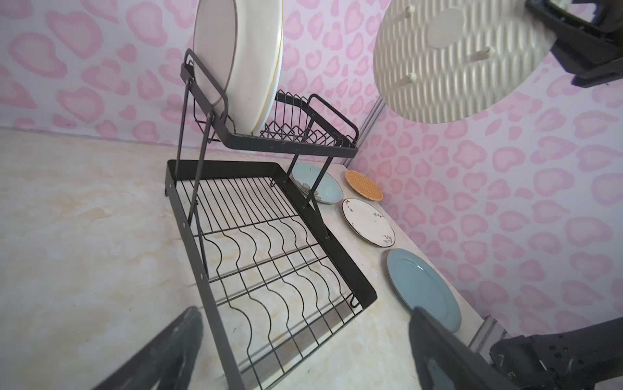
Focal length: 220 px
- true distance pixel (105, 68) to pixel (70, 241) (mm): 345
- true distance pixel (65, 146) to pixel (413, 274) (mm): 877
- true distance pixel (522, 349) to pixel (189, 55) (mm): 691
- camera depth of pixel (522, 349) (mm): 363
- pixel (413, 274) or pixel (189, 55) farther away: pixel (413, 274)
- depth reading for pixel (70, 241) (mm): 327
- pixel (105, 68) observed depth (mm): 456
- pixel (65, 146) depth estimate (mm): 444
